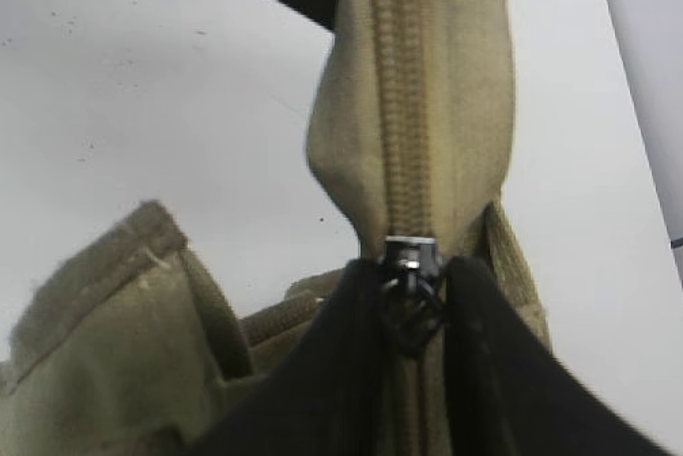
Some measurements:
(1) Can you tell me how I should move the hand, sideways, vertically and forward or back, to get to the zipper tape @ (x=400, y=79)? Answer in m.
Solution: left by 0.002 m, up by 0.045 m, back by 0.002 m
